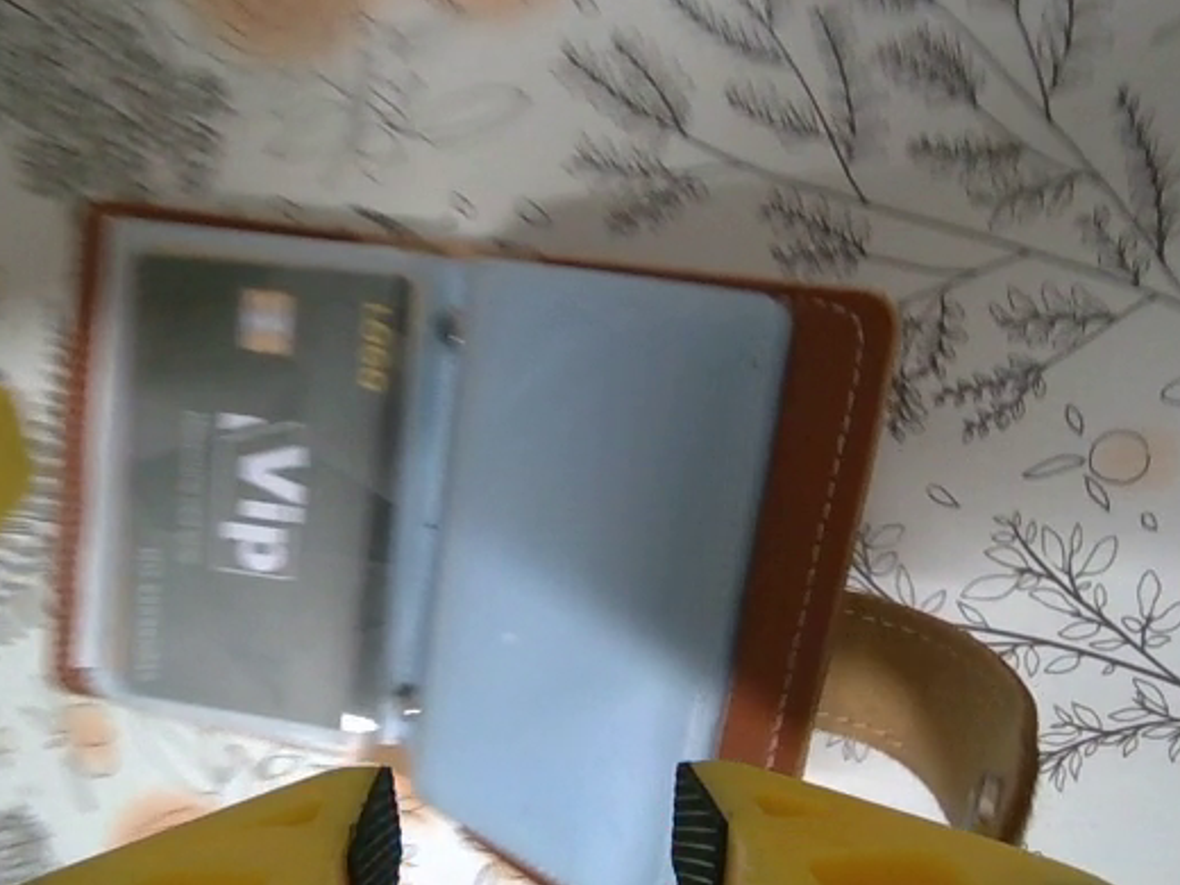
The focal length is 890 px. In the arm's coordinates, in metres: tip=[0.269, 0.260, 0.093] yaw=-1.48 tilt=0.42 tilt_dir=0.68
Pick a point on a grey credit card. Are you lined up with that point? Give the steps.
Grey credit card: pixel (264, 386)
Spot straight below the gripper: (596, 686)
Gap right in the image ≈ -0.065 m
Gap up in the image ≈ 0.045 m
Image right, in the arm's axes = (cos(yaw), sin(yaw)) = (cos(-1.48), sin(-1.48)) = (0.091, -0.996)
Image up, in the arm's axes = (-sin(yaw), cos(yaw)) = (0.996, 0.091)
Move = gap right × image right + gap up × image up = -0.065 × (0.091, -0.996) + 0.045 × (0.996, 0.091) = (0.039, 0.069) m
New position = tip + move = (0.269, 0.260) + (0.039, 0.069) = (0.308, 0.329) m
Length of the move = √(0.039² + 0.069²) = 0.079 m
Lined up (within 0.02 m)? 0.079 ≥ 0.02, so no
